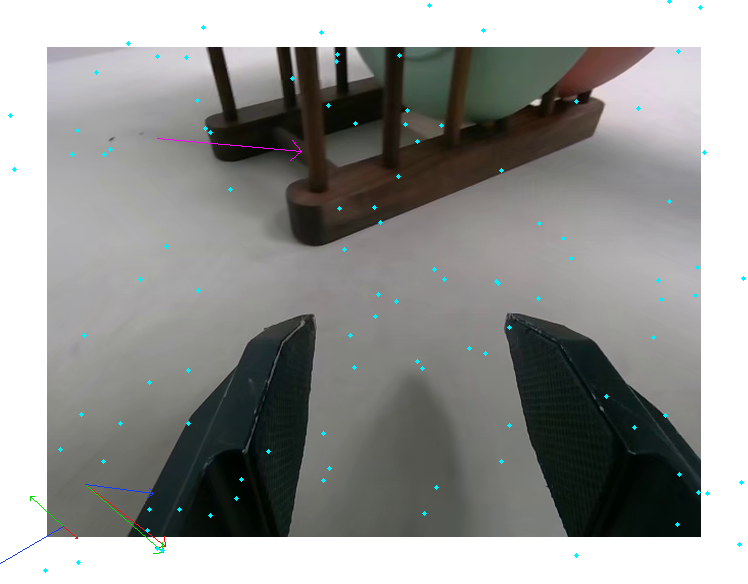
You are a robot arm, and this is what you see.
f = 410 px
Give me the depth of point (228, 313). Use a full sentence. The distance between the camera and point (228, 313) comes out to 14.4 cm.
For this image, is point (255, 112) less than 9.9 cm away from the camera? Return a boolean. false
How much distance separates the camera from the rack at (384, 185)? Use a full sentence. From the viewpoint of this photo, the rack at (384, 185) is 18.3 cm away.
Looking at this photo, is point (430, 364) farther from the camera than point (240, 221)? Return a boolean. false
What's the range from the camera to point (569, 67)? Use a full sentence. The depth at point (569, 67) is 17.5 cm.
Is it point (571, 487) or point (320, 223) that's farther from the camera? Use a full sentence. Between point (571, 487) and point (320, 223), the more distant from the lens is point (320, 223).
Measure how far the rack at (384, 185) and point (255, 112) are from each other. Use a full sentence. The direct distance between the rack at (384, 185) and point (255, 112) works out to 10.8 cm.
